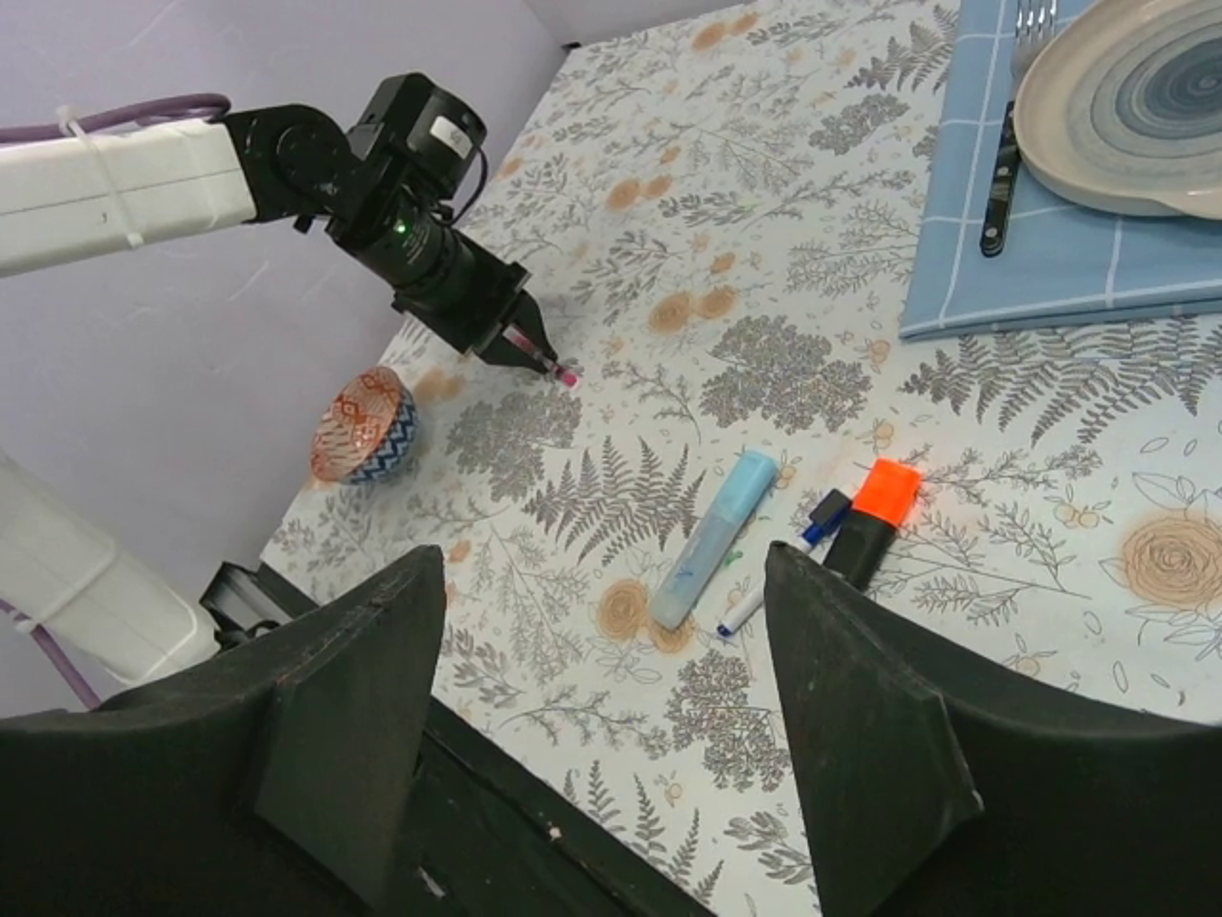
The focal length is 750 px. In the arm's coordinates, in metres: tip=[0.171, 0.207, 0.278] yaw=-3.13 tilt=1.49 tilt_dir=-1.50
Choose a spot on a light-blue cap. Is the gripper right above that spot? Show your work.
Light-blue cap: pixel (753, 476)
Going straight down, the gripper lands at: (949, 790)
Error right in the image ≈ -0.067 m
Error up in the image ≈ 0.179 m
Image right, in the arm's axes = (cos(yaw), sin(yaw)) = (cos(-3.13), sin(-3.13)) = (-1.000, -0.012)
Image up, in the arm's axes = (-sin(yaw), cos(yaw)) = (0.012, -1.000)
Move = error right × image right + error up × image up = -0.067 × (-1.000, -0.012) + 0.179 × (0.012, -1.000) = (0.069, -0.178) m
Target = tip + move = (0.171, 0.207) + (0.069, -0.178) = (0.240, 0.029) m
Length of the move = √(0.069² + (-0.178)²) = 0.191 m
Lined up (within 0.02 m)? 0.191 ≥ 0.02, so no
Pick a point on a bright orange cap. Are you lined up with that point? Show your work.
Bright orange cap: pixel (884, 497)
Going straight down, the gripper lands at: (949, 790)
Error right in the image ≈ 0.004 m
Error up in the image ≈ 0.142 m
Image right, in the arm's axes = (cos(yaw), sin(yaw)) = (cos(-3.13), sin(-3.13)) = (-1.000, -0.012)
Image up, in the arm's axes = (-sin(yaw), cos(yaw)) = (0.012, -1.000)
Move = error right × image right + error up × image up = 0.004 × (-1.000, -0.012) + 0.142 × (0.012, -1.000) = (-0.002, -0.142) m
Target = tip + move = (0.171, 0.207) + (-0.002, -0.142) = (0.169, 0.065) m
Length of the move = √((-0.002)² + (-0.142)²) = 0.142 m
Lined up (within 0.02 m)? 0.142 ≥ 0.02, so no
